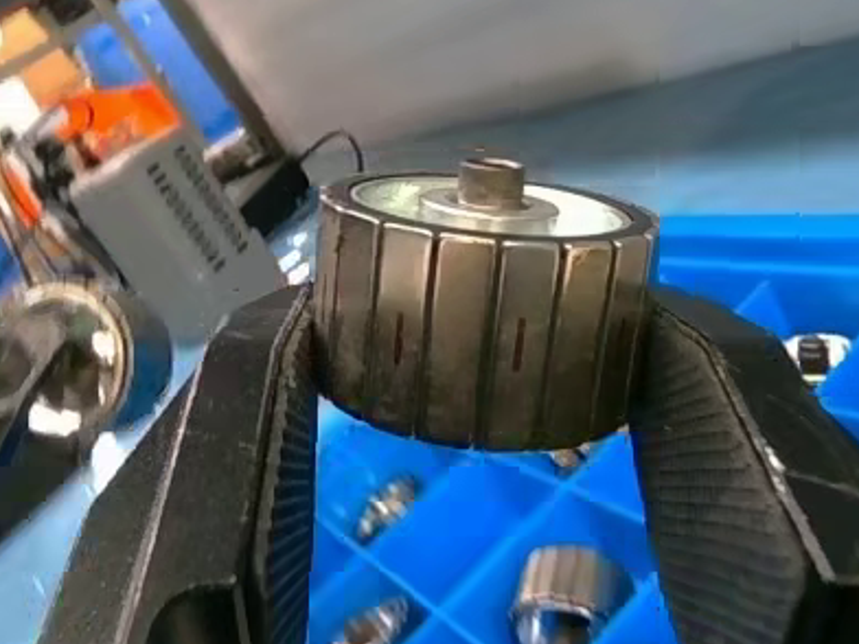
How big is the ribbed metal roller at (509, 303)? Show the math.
Real span ≈ 3.3 cm
Edge pixels: (318, 295), (645, 310)
Span in the image = √((645 − 318)² + (310 − 295)²) = 327 px
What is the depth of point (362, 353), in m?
0.085
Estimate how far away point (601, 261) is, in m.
0.080
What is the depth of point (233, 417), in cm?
7.0
